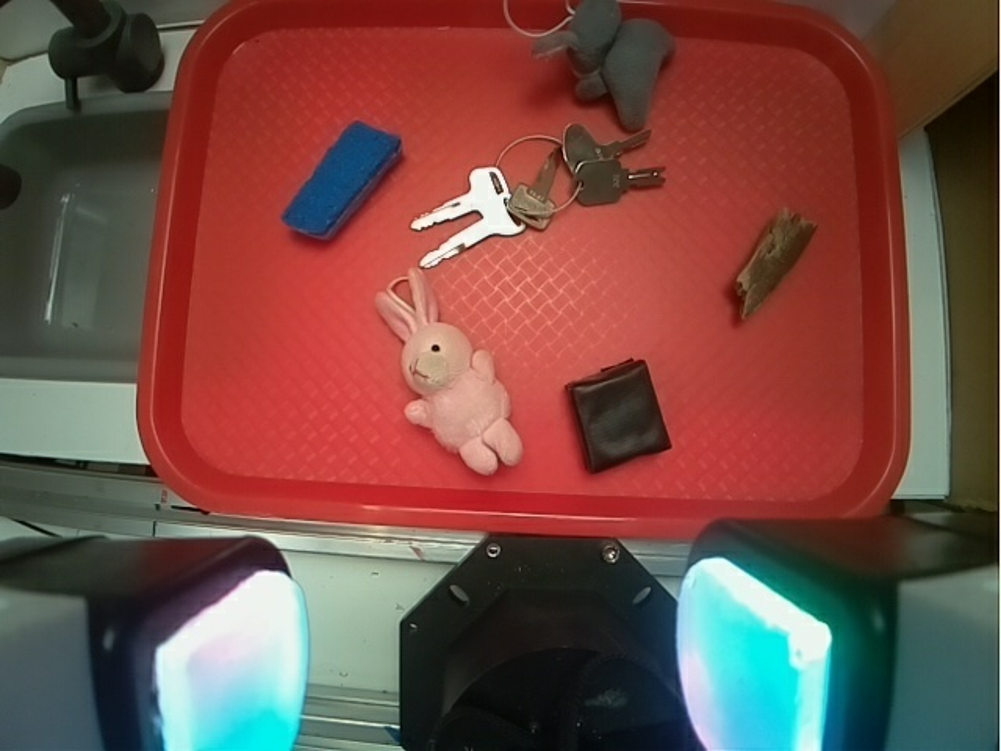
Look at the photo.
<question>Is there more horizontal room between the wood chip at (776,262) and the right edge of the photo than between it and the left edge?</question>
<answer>no</answer>
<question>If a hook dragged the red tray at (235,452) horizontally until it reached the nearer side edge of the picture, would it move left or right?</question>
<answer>left</answer>
